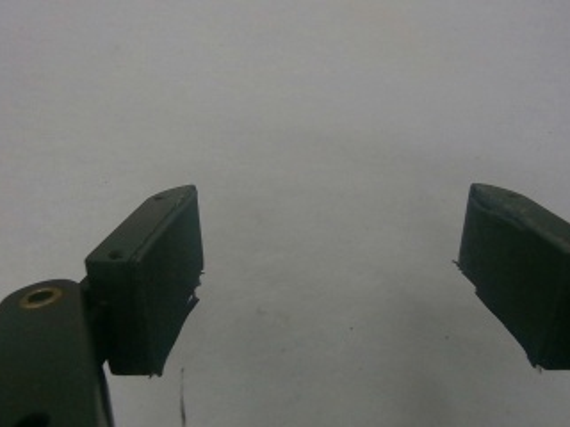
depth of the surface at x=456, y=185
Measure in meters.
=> 0.145 meters
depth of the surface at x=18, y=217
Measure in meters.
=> 0.146 meters
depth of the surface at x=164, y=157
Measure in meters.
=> 0.159 meters
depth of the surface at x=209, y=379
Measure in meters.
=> 0.114 meters
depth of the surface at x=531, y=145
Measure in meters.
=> 0.154 meters
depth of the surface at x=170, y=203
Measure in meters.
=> 0.090 meters
